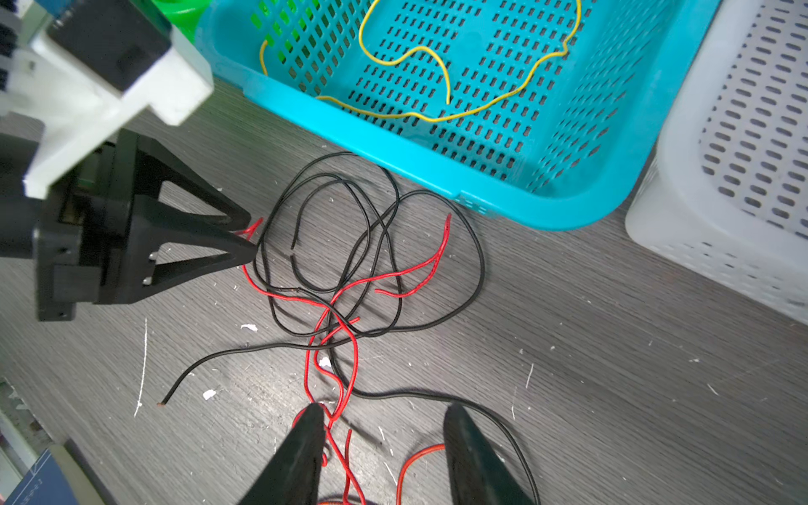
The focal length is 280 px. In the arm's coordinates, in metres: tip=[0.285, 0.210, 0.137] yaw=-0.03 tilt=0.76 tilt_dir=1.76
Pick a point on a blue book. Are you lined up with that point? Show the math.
Blue book: pixel (54, 482)
Going straight down, the gripper lands at: (423, 375)
Offset right in the picture ≈ -0.300 m
Offset up in the picture ≈ -0.084 m
Picture right, in the arm's axes = (cos(yaw), sin(yaw)) = (cos(-0.03), sin(-0.03)) = (1.000, -0.030)
Picture up, in the arm's axes = (-sin(yaw), cos(yaw)) = (0.030, 1.000)
Move = offset right · picture right + offset up · picture up = -0.300 · (1.000, -0.030) + (-0.084) · (0.030, 1.000) = (-0.303, -0.075) m
New position = tip + move = (0.285, 0.210) + (-0.303, -0.075) = (-0.018, 0.135) m
Length of the move = √((-0.303)² + (-0.075)²) = 0.312 m
Lined up (within 0.02 m)? 0.312 ≥ 0.02, so no
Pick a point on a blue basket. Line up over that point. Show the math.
Blue basket: pixel (528, 150)
Going straight down, the gripper lands at: (423, 375)
Offset right in the picture ≈ 0.088 m
Offset up in the picture ≈ 0.162 m
Picture right, in the arm's axes = (cos(yaw), sin(yaw)) = (cos(-0.03), sin(-0.03)) = (1.000, -0.030)
Picture up, in the arm's axes = (-sin(yaw), cos(yaw)) = (0.030, 1.000)
Move = offset right · picture right + offset up · picture up = 0.088 · (1.000, -0.030) + 0.162 · (0.030, 1.000) = (0.093, 0.159) m
New position = tip + move = (0.285, 0.210) + (0.093, 0.159) = (0.378, 0.369) m
Length of the move = √(0.093² + 0.159²) = 0.184 m
Lined up to begin with (within 0.02 m)? 0.184 ≥ 0.02, so no
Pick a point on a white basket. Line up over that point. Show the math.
White basket: pixel (719, 207)
Going straight down, the gripper lands at: (423, 375)
Offset right in the picture ≈ 0.124 m
Offset up in the picture ≈ 0.071 m
Picture right, in the arm's axes = (cos(yaw), sin(yaw)) = (cos(-0.03), sin(-0.03)) = (1.000, -0.030)
Picture up, in the arm's axes = (-sin(yaw), cos(yaw)) = (0.030, 1.000)
Move = offset right · picture right + offset up · picture up = 0.124 · (1.000, -0.030) + 0.071 · (0.030, 1.000) = (0.126, 0.067) m
New position = tip + move = (0.285, 0.210) + (0.126, 0.067) = (0.411, 0.277) m
Length of the move = √(0.126² + 0.067²) = 0.143 m
Lined up to begin with (within 0.02 m)? 0.143 ≥ 0.02, so no
